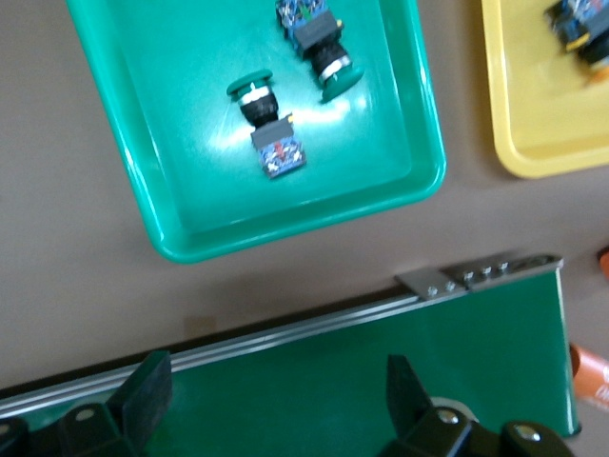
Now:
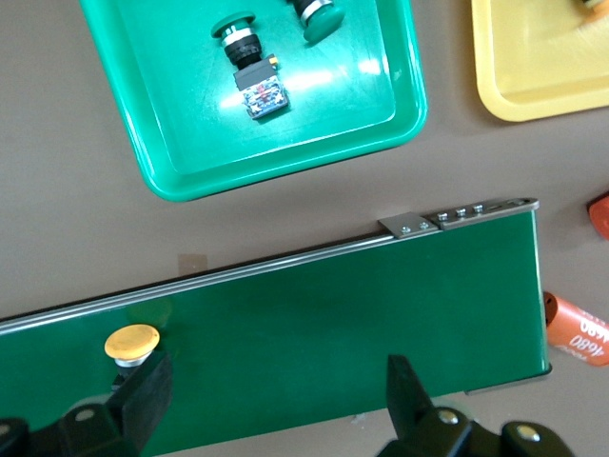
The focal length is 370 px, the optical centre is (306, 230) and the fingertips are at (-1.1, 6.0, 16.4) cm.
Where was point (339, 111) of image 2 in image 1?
[355, 168]
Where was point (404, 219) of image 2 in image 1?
[424, 276]
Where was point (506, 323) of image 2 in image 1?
[535, 382]
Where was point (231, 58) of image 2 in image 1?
[248, 117]
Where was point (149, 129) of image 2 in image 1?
[157, 187]
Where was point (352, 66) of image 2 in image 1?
[368, 122]
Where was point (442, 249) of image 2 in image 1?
[470, 312]
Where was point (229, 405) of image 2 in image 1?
out of view
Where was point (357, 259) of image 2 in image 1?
[382, 325]
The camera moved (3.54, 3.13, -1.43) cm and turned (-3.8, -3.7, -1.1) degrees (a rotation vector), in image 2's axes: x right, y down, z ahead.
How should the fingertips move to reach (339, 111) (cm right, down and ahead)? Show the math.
In image 1: (355, 168)
Lens distortion: small
Without the rotation = (355, 168) rotated by (3.8, 3.7, 1.1) degrees = (382, 143)
Shift in x = 382 - 339 = 43 px
Pixels from centre = 382 - 306 = 76 px
Depth = (focal length * move right - pixels from centre * move ahead) / shift = (370 * 3.54 - 76 * (-1.43)) / 43 = (1309.8 - (-108.68)) / 43 = 1418.48 / 43 = 33.0 cm
Right of the camera = (x - centre x) * depth / focal length = (339 - 306) * 33.0 / 370 = 2.9 cm
Down from the camera = (y - centre y) * depth / focal length = (111 - 230) * 33.0 / 370 = -10.6 cm
Offset = (right, down, depth) - fingertips = (2.9, -10.6, 33.0) - (-1.1, 6.0, 16.4) = (4.0, -16.6, 16.6) cm
If I closed now, would that point be between the fingertips? no
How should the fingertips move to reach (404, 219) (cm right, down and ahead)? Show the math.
In image 1: (424, 276)
Lens distortion: small
Without the rotation = (424, 276) rotated by (3.8, 3.7, 1.1) degrees = (449, 255)
Shift in x = 449 - 404 = 45 px
Pixels from centre = 449 - 306 = 143 px
Depth = (focal length * move right - pixels from centre * move ahead) / shift = (370 * 3.54 - 143 * (-1.43)) / 45 = (1309.8 - (-204.49)) / 45 = 1514.29 / 45 = 33.7 cm
Right of the camera = (x - centre x) * depth / focal length = (404 - 306) * 33.7 / 370 = 8.9 cm
Down from the camera = (y - centre y) * depth / focal length = (219 - 230) * 33.7 / 370 = -1.0 cm
Offset = (right, down, depth) - fingertips = (8.9, -1.0, 33.7) - (-1.1, 6.0, 16.4) = (10.0, -7.0, 17.3) cm
If I closed now, would that point be between the fingertips? no
